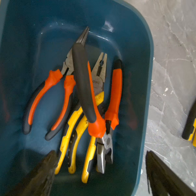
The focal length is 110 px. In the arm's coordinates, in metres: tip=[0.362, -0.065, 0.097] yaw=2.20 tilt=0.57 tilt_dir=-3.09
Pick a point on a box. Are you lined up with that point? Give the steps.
Box: at (148, 84)
Where the gripper would land: (83, 130)
Error right in the image ≈ 0.074 m
Error up in the image ≈ 0.062 m
Image right, in the arm's axes = (cos(yaw), sin(yaw)) = (cos(2.20), sin(2.20)) = (-0.589, 0.808)
Image up, in the arm's axes = (-sin(yaw), cos(yaw)) = (-0.808, -0.589)
Move = error right × image right + error up × image up = 0.074 × (-0.589, 0.808) + 0.062 × (-0.808, -0.589) = (-0.094, 0.023) m
Goal = tip + move = (0.362, -0.065) + (-0.094, 0.023) = (0.268, -0.042) m
Distance to move = √((-0.094)² + 0.023²) = 0.097 m
Lined up (within 0.02 m)? 0.097 ≥ 0.02, so no
